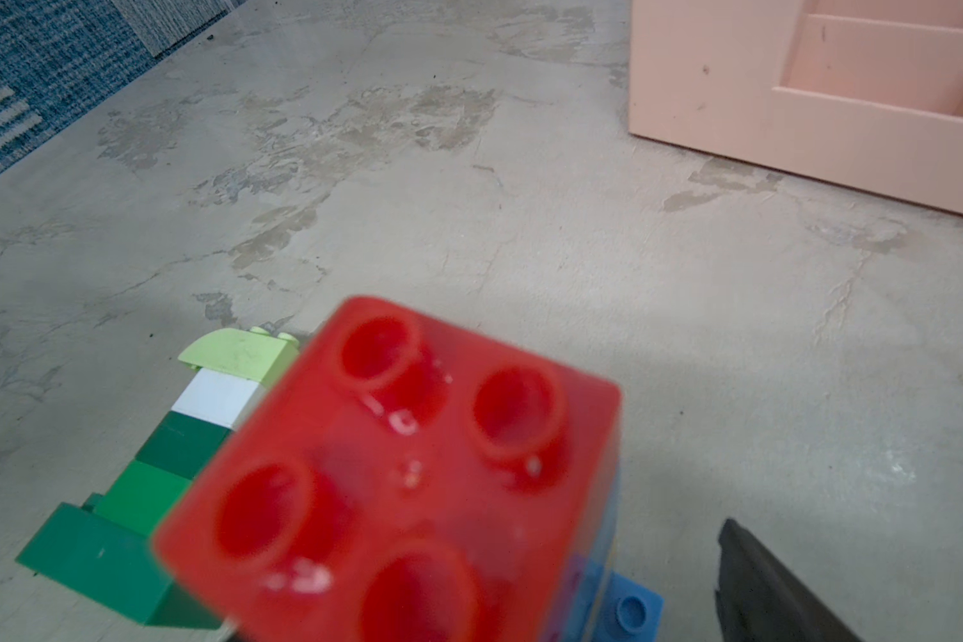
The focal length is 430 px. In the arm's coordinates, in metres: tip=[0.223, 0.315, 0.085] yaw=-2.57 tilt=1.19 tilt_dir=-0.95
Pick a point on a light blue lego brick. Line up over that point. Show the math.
Light blue lego brick: pixel (622, 640)
Going straight down, the gripper lands at: (544, 561)
Gap right in the image ≈ 0.017 m
Gap up in the image ≈ -0.009 m
Image right, in the arm's axes = (cos(yaw), sin(yaw)) = (cos(-2.57), sin(-2.57)) = (-0.841, -0.541)
Image up, in the arm's axes = (-sin(yaw), cos(yaw)) = (0.541, -0.841)
Move = gap right * image right + gap up * image up = 0.017 * (-0.841, -0.541) + (-0.009) * (0.541, -0.841) = (-0.019, -0.002) m
New position = tip + move = (0.223, 0.315) + (-0.019, -0.002) = (0.204, 0.313) m
Distance to move = sqrt((-0.019)^2 + (-0.002)^2) = 0.019 m
Lined up before moving (within 0.02 m)? 0.019 < 0.02, so yes
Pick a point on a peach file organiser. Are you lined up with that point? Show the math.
Peach file organiser: pixel (942, 72)
Going straight down, the gripper lands at: (544, 561)
Gap right in the image ≈ 0.189 m
Gap up in the image ≈ 0.190 m
Image right, in the arm's axes = (cos(yaw), sin(yaw)) = (cos(-2.57), sin(-2.57)) = (-0.841, -0.541)
Image up, in the arm's axes = (-sin(yaw), cos(yaw)) = (0.541, -0.841)
Move = gap right * image right + gap up * image up = 0.189 * (-0.841, -0.541) + 0.190 * (0.541, -0.841) = (-0.056, -0.262) m
New position = tip + move = (0.223, 0.315) + (-0.056, -0.262) = (0.167, 0.053) m
Distance to move = sqrt((-0.056)^2 + (-0.262)^2) = 0.268 m
Lined up (within 0.02 m)? 0.268 >= 0.02, so no
